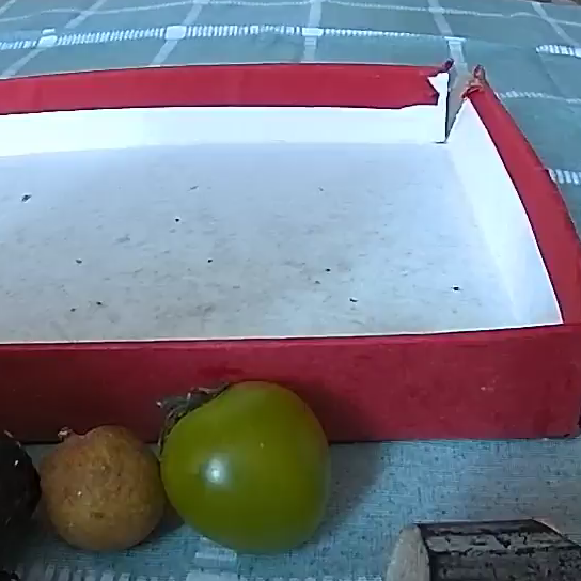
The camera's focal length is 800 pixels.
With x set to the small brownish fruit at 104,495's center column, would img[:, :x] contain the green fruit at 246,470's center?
no
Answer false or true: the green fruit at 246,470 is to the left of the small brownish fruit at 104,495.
false
